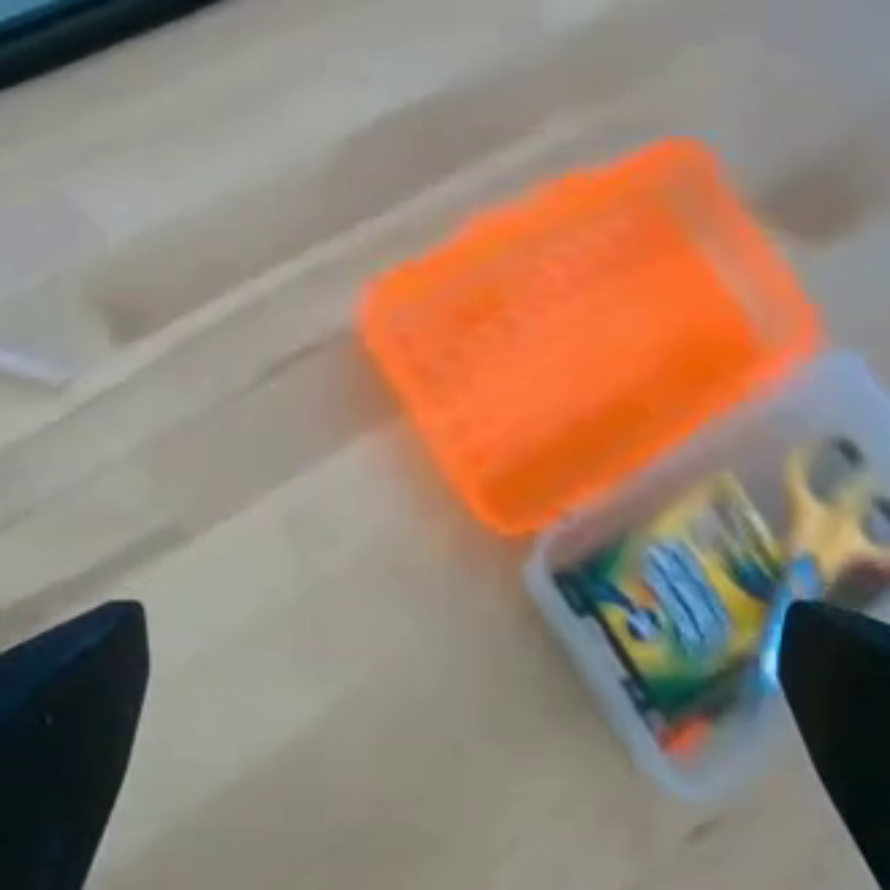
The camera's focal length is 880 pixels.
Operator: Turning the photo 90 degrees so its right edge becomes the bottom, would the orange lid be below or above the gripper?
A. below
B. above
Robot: A. below
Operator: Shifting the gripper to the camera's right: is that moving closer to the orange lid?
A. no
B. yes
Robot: B. yes
